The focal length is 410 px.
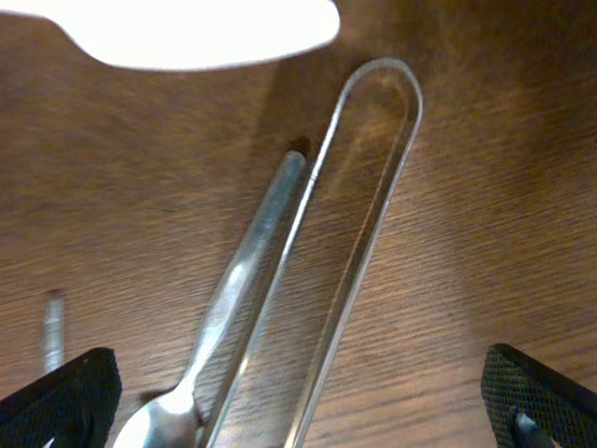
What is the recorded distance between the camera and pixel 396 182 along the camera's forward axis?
11.4 centimetres

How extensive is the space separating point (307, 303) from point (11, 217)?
0.106 m

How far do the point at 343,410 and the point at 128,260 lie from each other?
0.311 feet

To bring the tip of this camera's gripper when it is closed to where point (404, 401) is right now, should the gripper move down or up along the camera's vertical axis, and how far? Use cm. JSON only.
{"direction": "down", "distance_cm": 3.1}

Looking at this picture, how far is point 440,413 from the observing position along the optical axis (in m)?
0.147

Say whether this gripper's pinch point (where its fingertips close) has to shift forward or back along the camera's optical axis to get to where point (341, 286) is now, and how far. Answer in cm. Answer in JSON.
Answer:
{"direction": "forward", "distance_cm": 4.1}

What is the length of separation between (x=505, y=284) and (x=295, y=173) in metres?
0.078

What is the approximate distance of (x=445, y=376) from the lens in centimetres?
14.3

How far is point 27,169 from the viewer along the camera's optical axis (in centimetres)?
13.4

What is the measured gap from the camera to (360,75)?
11.8 cm

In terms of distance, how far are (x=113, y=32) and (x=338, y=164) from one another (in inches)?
3.08

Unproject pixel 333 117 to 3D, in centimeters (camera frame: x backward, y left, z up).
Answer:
(-12.2, -1.1, 3.2)

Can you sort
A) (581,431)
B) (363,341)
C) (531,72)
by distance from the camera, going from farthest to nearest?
1. (363,341)
2. (531,72)
3. (581,431)

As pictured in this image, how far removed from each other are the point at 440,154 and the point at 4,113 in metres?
0.139

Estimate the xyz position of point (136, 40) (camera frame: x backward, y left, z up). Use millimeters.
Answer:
(-121, 48, 55)

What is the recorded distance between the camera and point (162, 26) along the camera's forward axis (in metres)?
0.119

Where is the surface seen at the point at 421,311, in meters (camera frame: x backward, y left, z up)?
(-0.137, -0.042, -0.030)

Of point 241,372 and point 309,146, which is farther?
point 241,372

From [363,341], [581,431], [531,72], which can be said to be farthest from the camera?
[363,341]

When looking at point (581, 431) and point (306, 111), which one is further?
point (306, 111)

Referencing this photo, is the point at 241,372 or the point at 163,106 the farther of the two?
the point at 241,372

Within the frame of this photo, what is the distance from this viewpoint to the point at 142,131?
12.8 centimetres

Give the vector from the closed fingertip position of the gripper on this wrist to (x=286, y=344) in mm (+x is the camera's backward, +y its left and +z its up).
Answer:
(-49, 5, -9)

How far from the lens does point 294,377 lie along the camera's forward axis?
14.8 cm

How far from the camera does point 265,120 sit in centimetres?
12.4

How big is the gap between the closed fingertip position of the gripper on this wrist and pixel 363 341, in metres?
0.052

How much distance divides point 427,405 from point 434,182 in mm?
83
